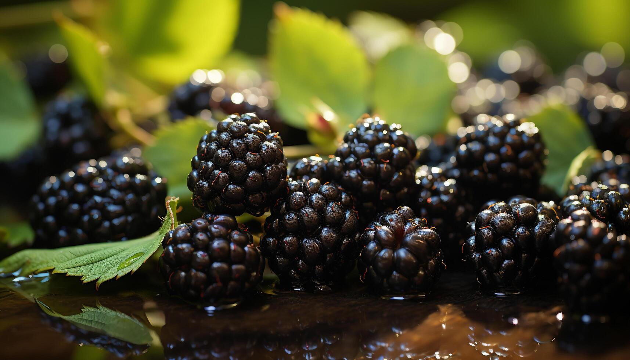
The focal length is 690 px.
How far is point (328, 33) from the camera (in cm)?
17.1
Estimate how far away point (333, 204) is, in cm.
12.9
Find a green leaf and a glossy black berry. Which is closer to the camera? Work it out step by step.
Green leaf: pixel (317, 67), depth ≈ 17.0 cm
Glossy black berry: pixel (98, 202), depth ≈ 14.2 cm
Depths: 14.2 < 17.0
Closer: glossy black berry
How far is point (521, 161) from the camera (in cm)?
14.2
